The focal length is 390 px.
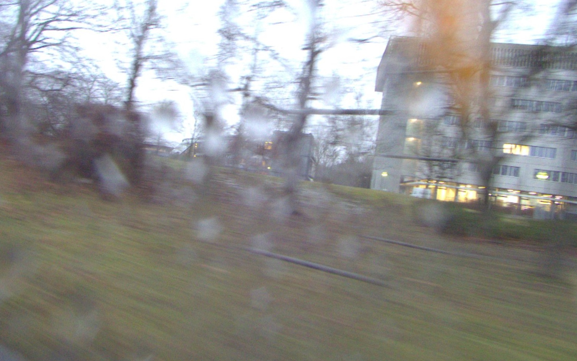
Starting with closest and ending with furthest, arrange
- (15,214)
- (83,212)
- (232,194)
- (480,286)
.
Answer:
(480,286), (15,214), (83,212), (232,194)

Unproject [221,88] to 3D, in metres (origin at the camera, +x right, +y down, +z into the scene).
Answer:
(-1.47, -1.93, 8.40)

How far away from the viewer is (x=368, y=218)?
18.5m

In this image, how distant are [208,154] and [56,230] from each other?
10.9ft

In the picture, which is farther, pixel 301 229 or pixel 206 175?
pixel 301 229

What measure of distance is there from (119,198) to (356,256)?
21.2ft

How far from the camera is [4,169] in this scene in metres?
9.83

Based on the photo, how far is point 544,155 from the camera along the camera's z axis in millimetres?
67402

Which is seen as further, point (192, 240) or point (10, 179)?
point (10, 179)

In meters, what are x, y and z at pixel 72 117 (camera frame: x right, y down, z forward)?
(-6.69, -1.88, 11.57)

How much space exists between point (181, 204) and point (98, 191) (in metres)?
2.65

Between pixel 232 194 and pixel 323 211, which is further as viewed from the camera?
pixel 323 211

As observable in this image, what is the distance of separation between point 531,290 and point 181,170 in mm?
13897

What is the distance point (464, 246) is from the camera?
1193cm

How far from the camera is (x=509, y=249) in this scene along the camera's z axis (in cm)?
1264

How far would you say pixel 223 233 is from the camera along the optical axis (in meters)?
8.24

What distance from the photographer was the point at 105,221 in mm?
7678

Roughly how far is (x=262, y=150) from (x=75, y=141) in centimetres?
3391

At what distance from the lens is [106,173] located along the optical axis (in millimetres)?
12308

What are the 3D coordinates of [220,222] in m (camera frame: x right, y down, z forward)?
(-1.79, 1.05, 9.99)

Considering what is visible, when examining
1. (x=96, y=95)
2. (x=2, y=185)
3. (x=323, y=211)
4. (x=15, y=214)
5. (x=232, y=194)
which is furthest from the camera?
(x=323, y=211)

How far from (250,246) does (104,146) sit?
5.85 metres

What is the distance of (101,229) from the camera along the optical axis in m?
6.91
